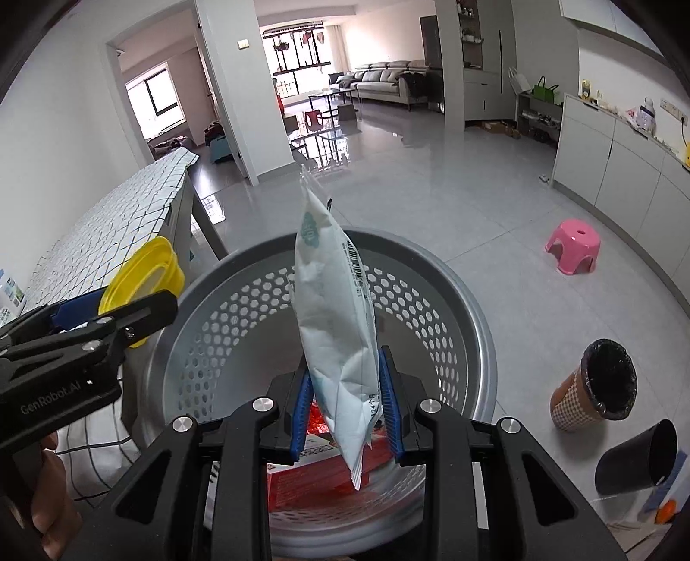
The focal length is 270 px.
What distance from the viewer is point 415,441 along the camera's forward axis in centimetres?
6.4

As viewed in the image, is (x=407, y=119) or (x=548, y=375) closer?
(x=548, y=375)

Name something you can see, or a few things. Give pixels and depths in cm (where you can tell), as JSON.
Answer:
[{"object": "black cup", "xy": [636, 459]}, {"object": "brown checked bin", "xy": [595, 388]}, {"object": "pale wet-wipe packet", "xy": [334, 341], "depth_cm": 8.7}, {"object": "pink stool", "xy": [573, 250]}]

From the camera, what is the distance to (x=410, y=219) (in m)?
1.441

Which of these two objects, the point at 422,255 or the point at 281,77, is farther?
the point at 281,77

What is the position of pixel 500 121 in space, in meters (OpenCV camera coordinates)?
(2.102, -2.367, 2.581)

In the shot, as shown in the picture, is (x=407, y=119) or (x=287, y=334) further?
(x=407, y=119)

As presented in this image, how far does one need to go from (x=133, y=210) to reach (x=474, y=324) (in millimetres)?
566

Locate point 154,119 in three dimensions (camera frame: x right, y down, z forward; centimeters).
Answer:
(-408.6, -372.4, 357.4)

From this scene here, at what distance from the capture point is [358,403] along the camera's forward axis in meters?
0.084

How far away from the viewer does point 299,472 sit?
16.8 centimetres

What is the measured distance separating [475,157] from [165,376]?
2.557m

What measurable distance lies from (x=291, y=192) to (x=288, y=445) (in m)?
2.045

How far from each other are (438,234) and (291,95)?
5.774 m

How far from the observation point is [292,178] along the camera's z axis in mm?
2067

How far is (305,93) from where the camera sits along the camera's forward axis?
4.638 meters

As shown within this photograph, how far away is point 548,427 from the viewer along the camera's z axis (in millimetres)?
627

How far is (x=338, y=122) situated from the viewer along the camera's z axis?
10.735ft
